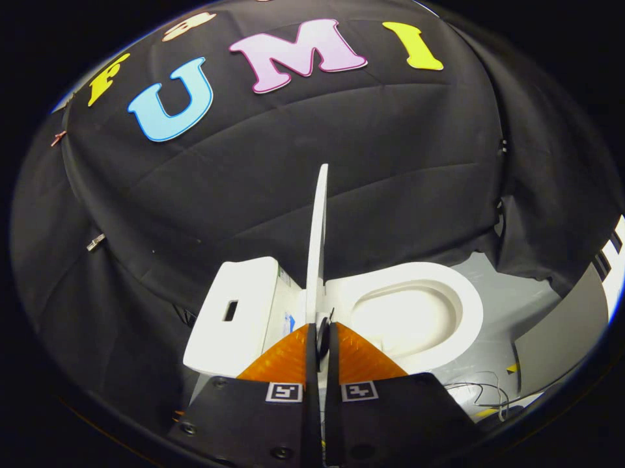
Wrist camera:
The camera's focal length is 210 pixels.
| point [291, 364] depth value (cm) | 9 |
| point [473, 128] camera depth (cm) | 52 |
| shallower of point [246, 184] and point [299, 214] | point [246, 184] |
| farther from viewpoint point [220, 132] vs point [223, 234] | point [223, 234] |
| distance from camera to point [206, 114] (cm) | 44 |
